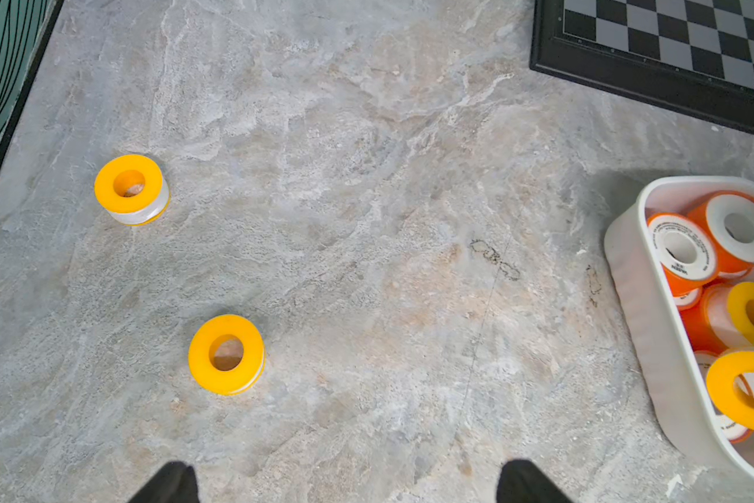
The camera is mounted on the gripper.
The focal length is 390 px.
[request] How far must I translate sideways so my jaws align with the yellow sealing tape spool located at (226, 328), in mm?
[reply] Roughly 104 mm left for the yellow sealing tape spool located at (226, 328).
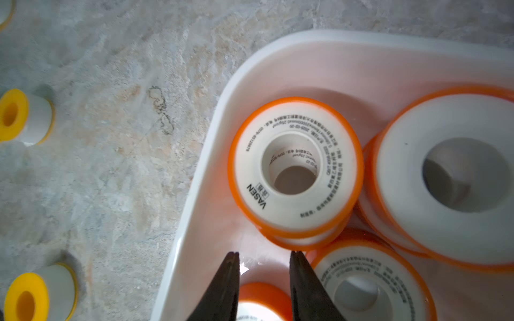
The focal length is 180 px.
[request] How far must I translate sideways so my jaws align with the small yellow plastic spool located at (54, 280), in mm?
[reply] Roughly 202 mm left for the small yellow plastic spool located at (54, 280).
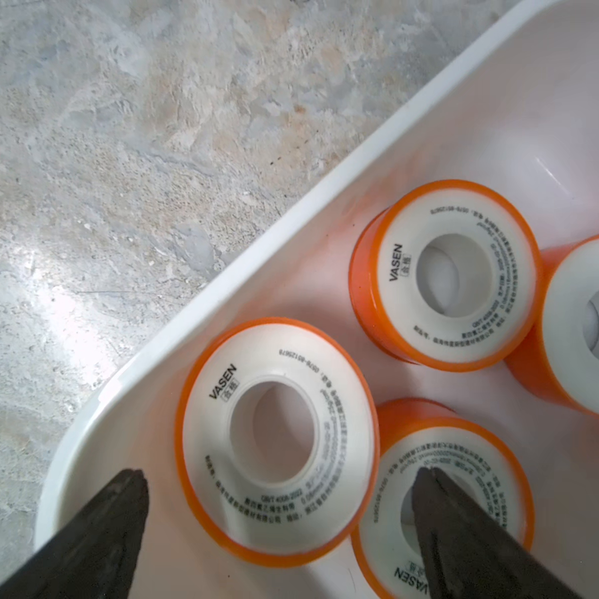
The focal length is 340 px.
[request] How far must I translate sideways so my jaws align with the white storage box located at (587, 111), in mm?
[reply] Roughly 123 mm right for the white storage box located at (587, 111).
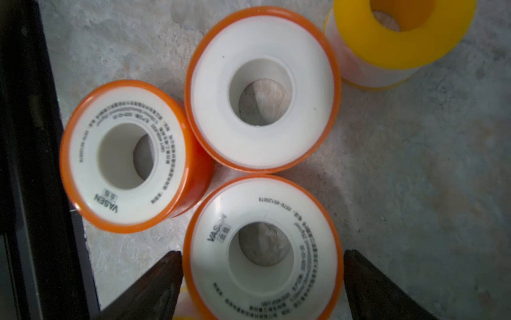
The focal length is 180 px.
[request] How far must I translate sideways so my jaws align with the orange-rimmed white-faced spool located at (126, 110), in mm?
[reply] Roughly 67 mm left for the orange-rimmed white-faced spool located at (126, 110).
